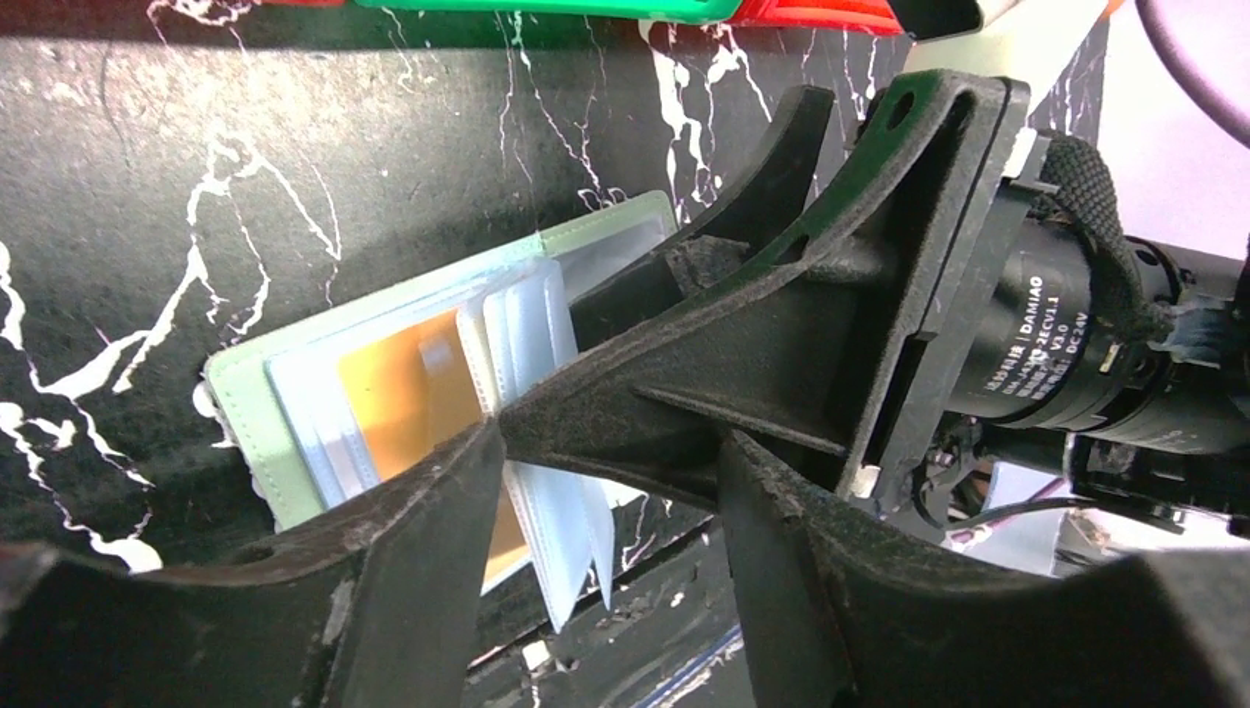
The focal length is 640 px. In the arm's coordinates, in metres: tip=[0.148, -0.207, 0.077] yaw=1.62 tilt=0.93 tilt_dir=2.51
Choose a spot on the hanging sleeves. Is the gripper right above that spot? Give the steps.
Hanging sleeves: pixel (569, 537)
Spot straight below the gripper: (603, 436)
Gap right in the picture: about 0.009 m (measured parallel to the ground, though from here the point appears left of the landing spot)
Gap up in the picture: about -0.039 m
Picture right, in the arm's axes = (cos(yaw), sin(yaw)) = (cos(1.62), sin(1.62)) = (-0.049, 0.999)
Picture up, in the arm's axes = (-sin(yaw), cos(yaw)) = (-0.999, -0.049)
Move = gap right * picture right + gap up * picture up = 0.009 * (-0.049, 0.999) + (-0.039) * (-0.999, -0.049) = (0.039, 0.011) m
Goal = tip + move = (0.148, -0.207) + (0.039, 0.011) = (0.187, -0.196) m
Distance to move = sqrt(0.039^2 + 0.011^2) = 0.041 m
Lined up (within 0.02 m)? 0.041 >= 0.02, so no
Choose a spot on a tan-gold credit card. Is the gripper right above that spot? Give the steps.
Tan-gold credit card: pixel (386, 393)
Spot straight below the gripper: (603, 436)
Gap right in the picture: about -0.025 m
Gap up in the picture: about 0.000 m
Picture right, in the arm's axes = (cos(yaw), sin(yaw)) = (cos(1.62), sin(1.62)) = (-0.049, 0.999)
Picture up, in the arm's axes = (-sin(yaw), cos(yaw)) = (-0.999, -0.049)
Move = gap right * picture right + gap up * picture up = -0.025 * (-0.049, 0.999) + 0.000 * (-0.999, -0.049) = (0.001, -0.025) m
Goal = tip + move = (0.148, -0.207) + (0.001, -0.025) = (0.149, -0.232) m
Distance to move = sqrt(0.001^2 + (-0.025)^2) = 0.025 m
Lined up (within 0.02 m)? 0.025 >= 0.02, so no
